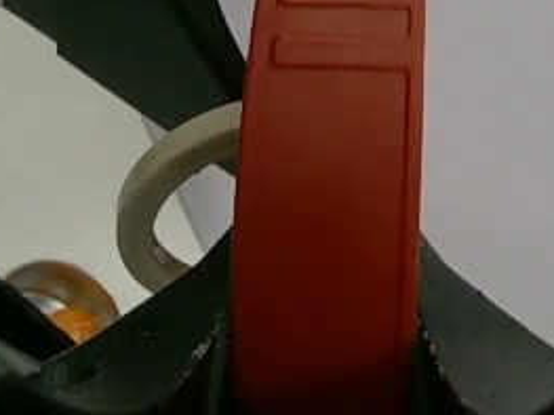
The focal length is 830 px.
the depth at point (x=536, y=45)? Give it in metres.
0.635 m
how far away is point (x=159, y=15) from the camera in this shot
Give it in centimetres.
15.6 cm
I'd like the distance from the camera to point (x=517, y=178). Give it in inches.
25.7 in
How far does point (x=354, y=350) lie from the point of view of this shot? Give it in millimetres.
90 mm
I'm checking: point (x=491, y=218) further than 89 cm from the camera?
No
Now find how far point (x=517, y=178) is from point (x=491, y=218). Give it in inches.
1.6 in
